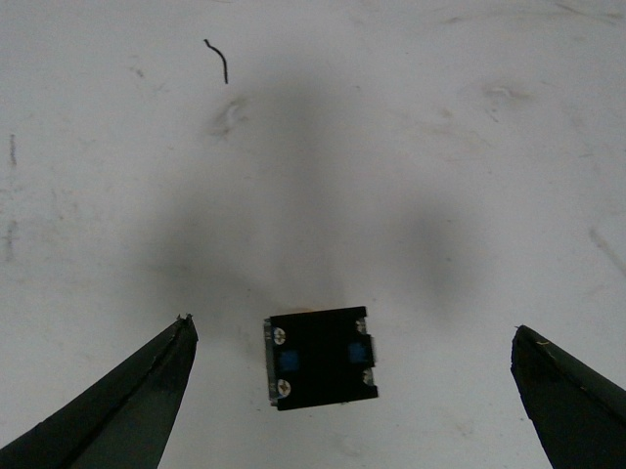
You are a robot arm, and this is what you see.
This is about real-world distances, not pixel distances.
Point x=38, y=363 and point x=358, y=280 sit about 15.9 centimeters from each other.
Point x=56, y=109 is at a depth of 21.8 centimeters.
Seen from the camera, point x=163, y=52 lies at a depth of 23.5 centimeters.
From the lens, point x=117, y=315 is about 19.0 centimeters away.
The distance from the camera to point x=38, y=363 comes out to 18.1 centimeters.
